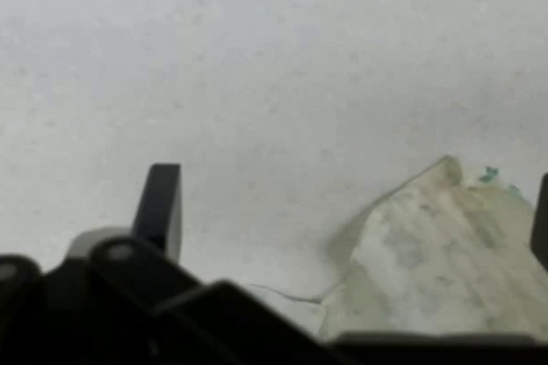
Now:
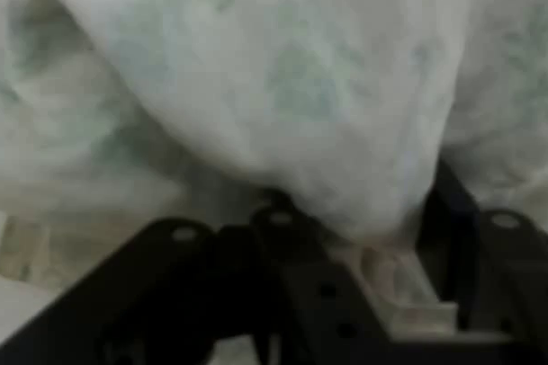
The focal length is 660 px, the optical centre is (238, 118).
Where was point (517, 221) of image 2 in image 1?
on the gripper
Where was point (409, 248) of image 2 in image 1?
moved
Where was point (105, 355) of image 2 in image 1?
on the gripper
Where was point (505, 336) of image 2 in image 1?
on the gripper
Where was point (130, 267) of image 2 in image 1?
on the gripper
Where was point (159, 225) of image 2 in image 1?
on the gripper
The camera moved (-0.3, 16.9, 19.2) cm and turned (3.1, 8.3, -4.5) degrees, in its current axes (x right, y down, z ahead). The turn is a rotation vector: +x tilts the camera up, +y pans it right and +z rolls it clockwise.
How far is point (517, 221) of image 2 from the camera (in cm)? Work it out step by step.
Match in image 1: it moves with the camera, so can't triangulate
Depth ≈ 12.7 cm
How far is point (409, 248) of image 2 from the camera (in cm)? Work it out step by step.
Match in image 1: it moved, so can't triangulate
Depth ≈ 15.2 cm
